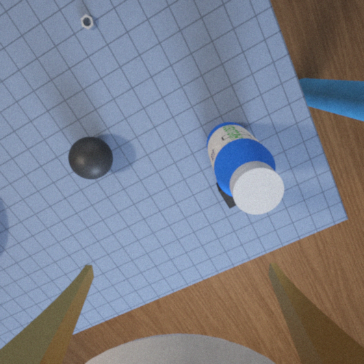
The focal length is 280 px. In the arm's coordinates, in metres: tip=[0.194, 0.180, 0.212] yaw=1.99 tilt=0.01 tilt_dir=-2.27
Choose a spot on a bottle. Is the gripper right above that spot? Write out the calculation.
Bottle: at (244, 168)
Where the gripper would land: (181, 172)
Error right in the picture: about 0.038 m
Error up in the picture: about 0.042 m
Picture right, in the arm's axes = (cos(yaw), sin(yaw)) = (cos(1.99), sin(1.99)) = (-0.407, 0.913)
Picture up, in the arm's axes = (-sin(yaw), cos(yaw)) = (-0.913, -0.407)
Move = error right * picture right + error up * picture up = 0.038 * (-0.407, 0.913) + 0.042 * (-0.913, -0.407) = (-0.054, 0.018) m
New position = tip + move = (0.194, 0.180) + (-0.054, 0.018) = (0.140, 0.198) m
Length of the move = sqrt((-0.054)^2 + 0.018^2) = 0.057 m
Lined up (within 0.02 m)? 0.057 >= 0.02, so no
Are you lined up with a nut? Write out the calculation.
Nut: at (84, 19)
Where the gripper would land: (181, 172)
Error right in the picture: about -0.079 m
Error up in the picture: about 0.139 m
Picture right, in the arm's axes = (cos(yaw), sin(yaw)) = (cos(1.99), sin(1.99)) = (-0.407, 0.913)
Picture up, in the arm's axes = (-sin(yaw), cos(yaw)) = (-0.913, -0.407)
Move = error right * picture right + error up * picture up = -0.079 * (-0.407, 0.913) + 0.139 * (-0.913, -0.407) = (-0.095, -0.129) m
New position = tip + move = (0.194, 0.180) + (-0.095, -0.129) = (0.099, 0.051) m
Length of the move = sqrt((-0.095)^2 + (-0.129)^2) = 0.160 m
Lined up (within 0.02 m)? 0.160 >= 0.02, so no
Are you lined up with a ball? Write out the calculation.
Ball: at (90, 158)
Where the gripper would land: (181, 172)
Error right in the picture: about -0.078 m
Error up in the picture: about 0.028 m
Picture right, in the arm's axes = (cos(yaw), sin(yaw)) = (cos(1.99), sin(1.99)) = (-0.407, 0.913)
Picture up, in the arm's axes = (-sin(yaw), cos(yaw)) = (-0.913, -0.407)
Move = error right * picture right + error up * picture up = -0.078 * (-0.407, 0.913) + 0.028 * (-0.913, -0.407) = (0.006, -0.083) m
New position = tip + move = (0.194, 0.180) + (0.006, -0.083) = (0.200, 0.097) m
Length of the move = sqrt(0.006^2 + (-0.083)^2) = 0.083 m
Lined up (within 0.02 m)? 0.083 >= 0.02, so no
